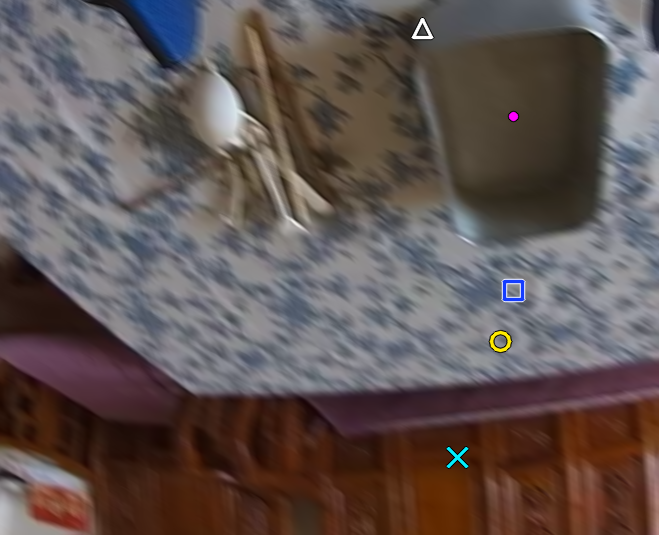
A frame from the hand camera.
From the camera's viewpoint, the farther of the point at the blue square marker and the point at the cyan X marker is the point at the cyan X marker.
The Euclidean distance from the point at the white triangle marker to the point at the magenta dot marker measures 12 cm.
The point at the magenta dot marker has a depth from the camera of 40 cm.
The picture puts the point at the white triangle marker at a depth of 32 cm.
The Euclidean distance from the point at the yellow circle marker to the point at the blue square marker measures 14 cm.
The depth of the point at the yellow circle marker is 74 cm.
